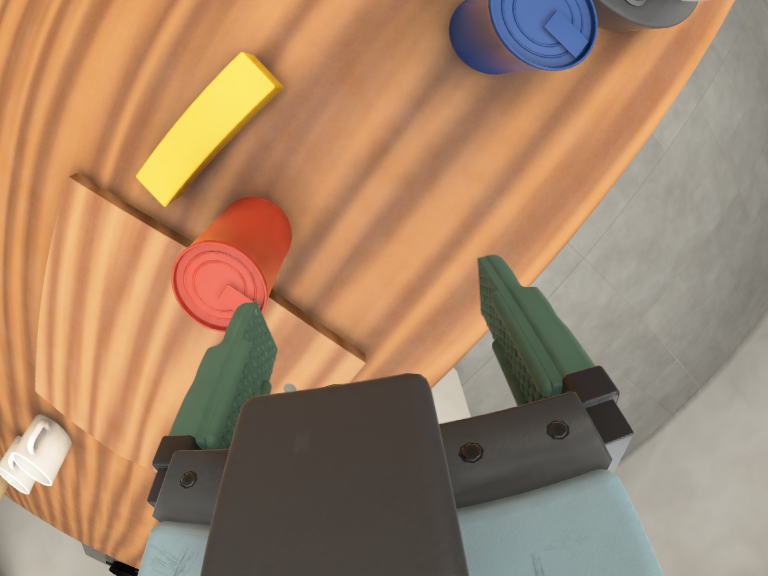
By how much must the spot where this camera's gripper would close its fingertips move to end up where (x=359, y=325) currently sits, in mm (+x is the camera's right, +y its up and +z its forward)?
(-16, -25, 169)

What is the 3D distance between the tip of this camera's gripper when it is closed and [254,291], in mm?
85

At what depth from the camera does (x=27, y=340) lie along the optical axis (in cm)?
31.8

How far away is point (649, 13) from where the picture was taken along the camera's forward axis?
15.7cm

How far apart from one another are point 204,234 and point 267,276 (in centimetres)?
4.7

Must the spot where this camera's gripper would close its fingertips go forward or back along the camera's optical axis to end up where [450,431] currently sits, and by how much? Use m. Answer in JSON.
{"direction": "back", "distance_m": 0.089}

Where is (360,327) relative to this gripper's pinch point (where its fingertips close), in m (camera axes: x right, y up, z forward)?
(-0.015, -0.027, 0.170)

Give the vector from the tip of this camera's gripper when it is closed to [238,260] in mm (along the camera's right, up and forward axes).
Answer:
(-76, 23, 37)

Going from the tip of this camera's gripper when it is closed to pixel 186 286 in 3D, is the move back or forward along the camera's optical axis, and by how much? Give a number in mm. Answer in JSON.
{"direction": "forward", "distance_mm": 43}

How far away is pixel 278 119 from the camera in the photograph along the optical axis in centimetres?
23.5

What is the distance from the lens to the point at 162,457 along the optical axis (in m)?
0.082

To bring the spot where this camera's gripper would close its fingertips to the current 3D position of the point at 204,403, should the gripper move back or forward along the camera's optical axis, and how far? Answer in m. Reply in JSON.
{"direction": "back", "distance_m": 0.057}

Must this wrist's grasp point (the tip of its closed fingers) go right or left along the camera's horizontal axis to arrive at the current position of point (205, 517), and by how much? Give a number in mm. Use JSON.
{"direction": "left", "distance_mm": 30}

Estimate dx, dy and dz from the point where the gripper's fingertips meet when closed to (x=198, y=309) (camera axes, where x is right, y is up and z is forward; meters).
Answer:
(-0.110, -0.005, 0.051)

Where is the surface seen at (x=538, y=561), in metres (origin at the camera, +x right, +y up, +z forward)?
(0.023, -0.041, 0.042)

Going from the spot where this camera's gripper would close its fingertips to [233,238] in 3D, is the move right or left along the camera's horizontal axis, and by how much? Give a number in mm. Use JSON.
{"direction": "left", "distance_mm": 80}

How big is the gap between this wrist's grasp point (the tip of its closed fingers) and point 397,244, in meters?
0.140

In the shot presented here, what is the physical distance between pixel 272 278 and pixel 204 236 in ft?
0.163

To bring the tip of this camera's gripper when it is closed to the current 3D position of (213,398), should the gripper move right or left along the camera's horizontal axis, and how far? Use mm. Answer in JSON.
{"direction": "left", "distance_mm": 48}

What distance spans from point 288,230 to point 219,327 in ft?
0.306
